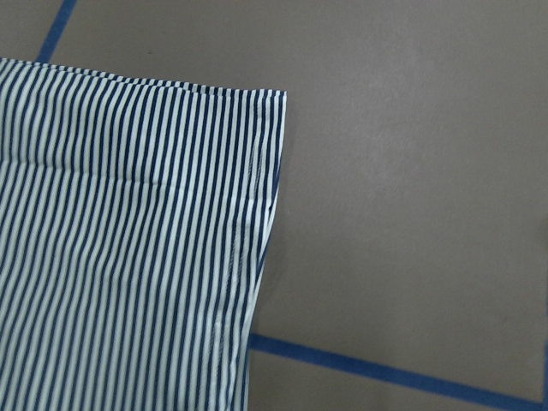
Query: So which is further, the point at (450, 154) or the point at (387, 349)?
Result: The point at (450, 154).
Query: how about the point at (228, 297), is it farther than 18 centimeters from the camera
(Y/N)
Result: Y.
Query: what is distance of the point at (203, 134) to the camera
Result: Approx. 28.4 centimeters.
Query: Any idea how far the point at (228, 297) is from the point at (274, 247)?
Result: Approx. 4.5 centimeters.
Query: If I'm looking through this camera, how far away is the point at (30, 140)?
Result: Approx. 27.3 centimeters.
Query: How much distance lies between the point at (279, 96) and the point at (30, 140), point to point?
Result: Approx. 17.8 centimeters.
Query: need distance the point at (203, 134) to the point at (450, 154)
Result: Approx. 18.5 centimeters.
